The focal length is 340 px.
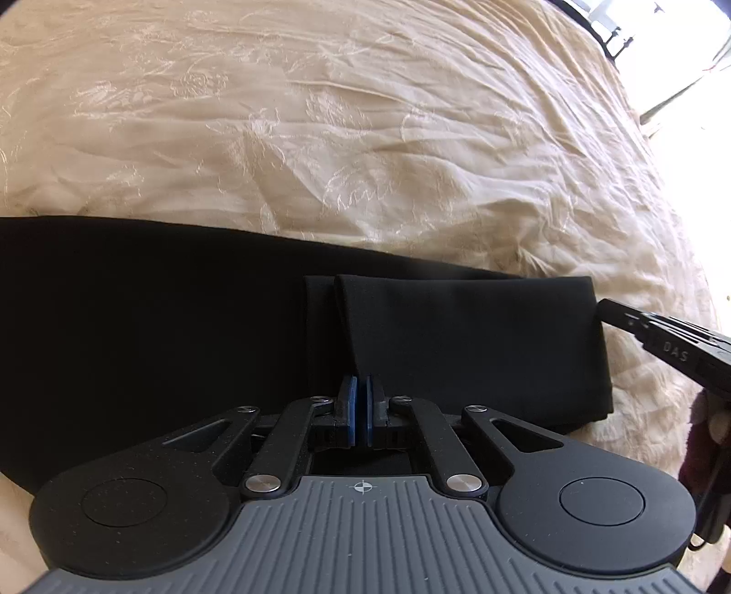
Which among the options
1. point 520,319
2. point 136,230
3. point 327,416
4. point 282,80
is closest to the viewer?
point 327,416

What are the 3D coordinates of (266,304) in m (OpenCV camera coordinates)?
(-0.053, 0.001, 0.183)

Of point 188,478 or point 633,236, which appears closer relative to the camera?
point 188,478

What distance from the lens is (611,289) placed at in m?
0.288

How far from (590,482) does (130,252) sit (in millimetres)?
226

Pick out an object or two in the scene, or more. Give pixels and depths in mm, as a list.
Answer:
- bedspread (366, 137): 247 mm

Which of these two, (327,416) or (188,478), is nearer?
(188,478)

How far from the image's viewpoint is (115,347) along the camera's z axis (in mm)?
147

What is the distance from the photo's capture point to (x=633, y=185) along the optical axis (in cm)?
41.9

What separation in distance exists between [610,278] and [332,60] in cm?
36.8

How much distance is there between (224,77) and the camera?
0.233m

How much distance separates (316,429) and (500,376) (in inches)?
5.37

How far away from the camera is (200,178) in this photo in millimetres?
195

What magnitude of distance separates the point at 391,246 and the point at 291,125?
122 mm

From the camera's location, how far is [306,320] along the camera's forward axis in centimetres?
18.0

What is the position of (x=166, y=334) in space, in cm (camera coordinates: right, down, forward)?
(-10.5, 1.7, 16.0)

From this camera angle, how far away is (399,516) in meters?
0.052

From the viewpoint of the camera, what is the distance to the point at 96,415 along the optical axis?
0.132 meters
